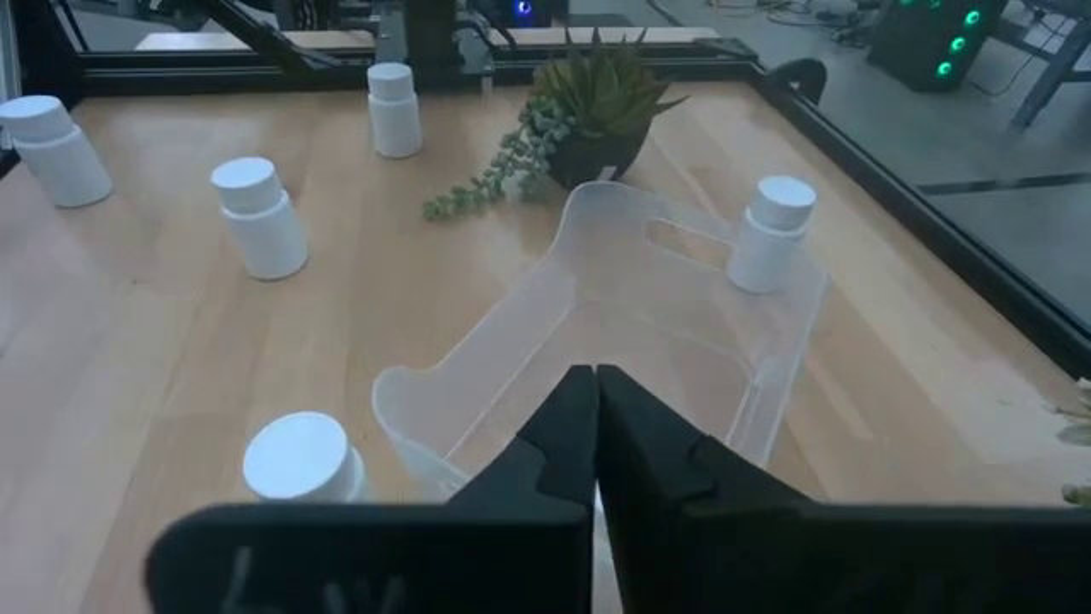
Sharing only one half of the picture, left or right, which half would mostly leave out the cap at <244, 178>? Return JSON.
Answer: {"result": "right"}
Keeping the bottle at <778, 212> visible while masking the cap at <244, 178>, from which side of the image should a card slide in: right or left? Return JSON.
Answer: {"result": "left"}
